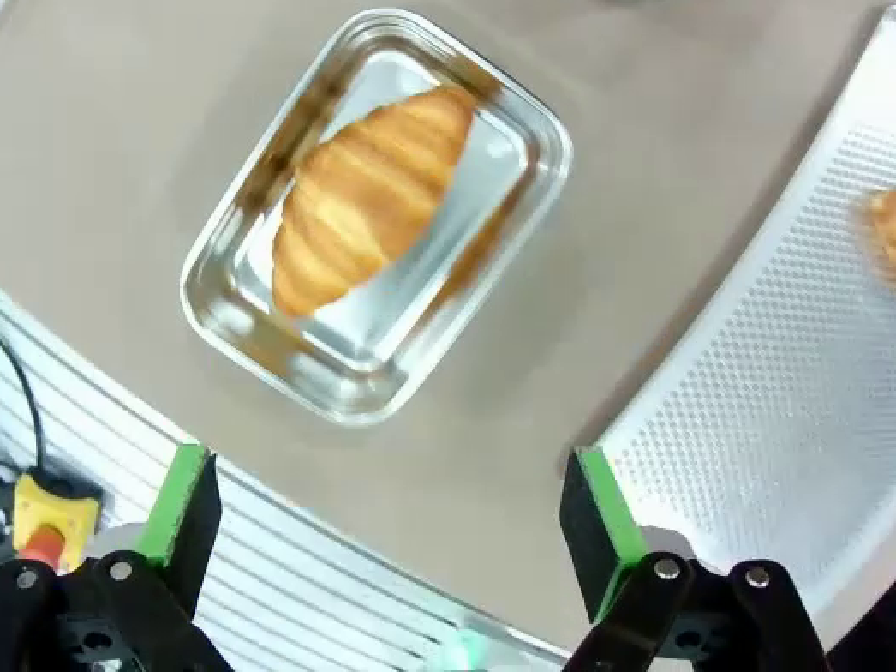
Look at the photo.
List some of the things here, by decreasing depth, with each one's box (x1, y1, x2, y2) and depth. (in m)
- silver metal tray: [180, 10, 572, 425], 0.350 m
- golden croissant: [272, 86, 476, 317], 0.291 m

